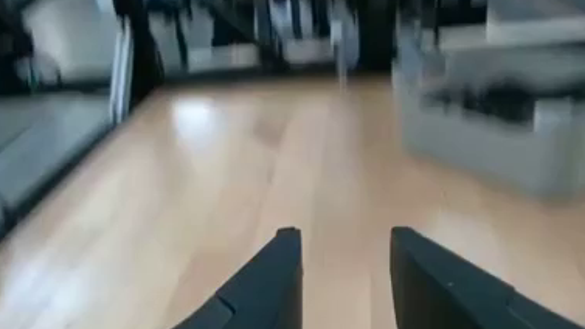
the depth at point column 433, row 185, in centimetres? Tell me briefly.
Depth: 43.5 centimetres.
How far is point column 328, row 126 from where the picture was taken, in centimetres? Tell me briefly.
Roughly 57.7 centimetres from the viewpoint.
dist point column 84, row 300 to point column 14, row 86, in centimetres? Tell me briefly.
60.6 centimetres
Give the depth of point column 353, row 67 relative to the camera. In centimetres, please. Tell me briefly.
That's 70.7 centimetres.
Give me the depth of point column 84, row 300. In centimetres, please. Tell me briefly.
Estimated at 36.1 centimetres.
